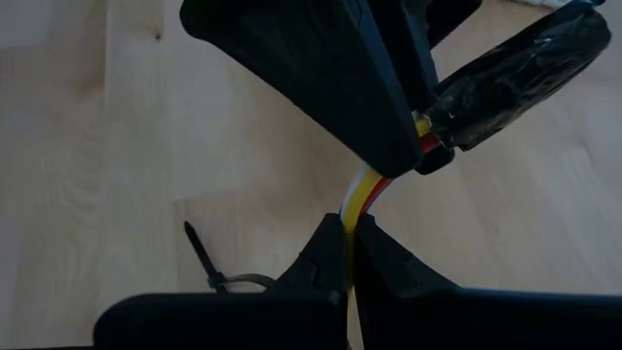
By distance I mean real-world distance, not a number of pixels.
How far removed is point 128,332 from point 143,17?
277mm

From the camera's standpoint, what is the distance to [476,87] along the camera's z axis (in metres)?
0.08

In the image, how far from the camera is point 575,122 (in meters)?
0.21

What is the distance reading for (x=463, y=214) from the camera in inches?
7.33

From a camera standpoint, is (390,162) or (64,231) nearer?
(390,162)

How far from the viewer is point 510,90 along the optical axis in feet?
0.26

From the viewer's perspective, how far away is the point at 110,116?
211 mm

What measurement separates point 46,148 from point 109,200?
61 millimetres

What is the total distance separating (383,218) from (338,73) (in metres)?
0.12

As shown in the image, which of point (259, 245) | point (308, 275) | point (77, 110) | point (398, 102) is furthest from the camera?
point (77, 110)

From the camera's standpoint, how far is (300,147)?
20.2 centimetres

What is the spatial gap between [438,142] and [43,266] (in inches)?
8.40

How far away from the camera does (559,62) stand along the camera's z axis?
7.4 cm

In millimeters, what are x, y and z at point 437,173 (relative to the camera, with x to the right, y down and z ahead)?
(78, -2, 195)

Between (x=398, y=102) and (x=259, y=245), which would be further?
(x=259, y=245)

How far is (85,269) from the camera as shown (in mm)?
174

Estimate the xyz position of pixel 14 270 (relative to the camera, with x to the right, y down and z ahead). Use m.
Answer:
(-0.166, 0.052, 0.174)

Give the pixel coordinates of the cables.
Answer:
(362, 194)
